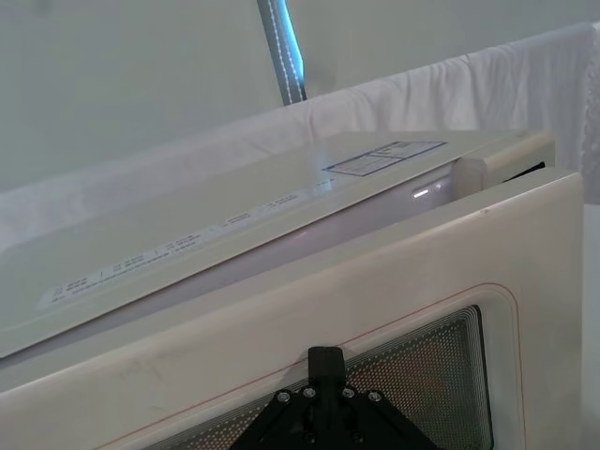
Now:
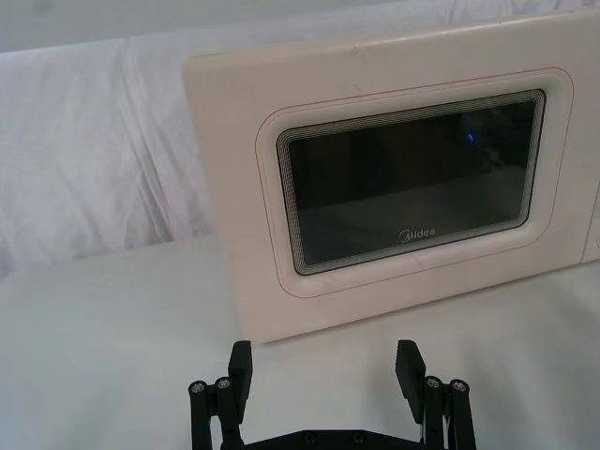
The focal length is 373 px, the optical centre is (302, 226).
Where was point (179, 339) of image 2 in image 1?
out of view
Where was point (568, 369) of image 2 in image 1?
out of view
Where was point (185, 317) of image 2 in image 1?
out of view
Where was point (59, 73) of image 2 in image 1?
out of view
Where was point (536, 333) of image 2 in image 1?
out of view
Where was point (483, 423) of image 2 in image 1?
out of view
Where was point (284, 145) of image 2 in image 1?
out of view
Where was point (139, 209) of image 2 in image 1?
out of view
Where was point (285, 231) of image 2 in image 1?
out of view
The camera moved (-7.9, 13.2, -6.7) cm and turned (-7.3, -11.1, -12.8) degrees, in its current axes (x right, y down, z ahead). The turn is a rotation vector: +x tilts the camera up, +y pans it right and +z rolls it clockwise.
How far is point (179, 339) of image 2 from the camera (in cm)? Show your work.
Match in image 1: out of view, so can't triangulate
Depth by eye: about 38.4 cm
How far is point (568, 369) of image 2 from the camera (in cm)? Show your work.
Match in image 1: out of view, so can't triangulate
Depth by eye: about 28.7 cm
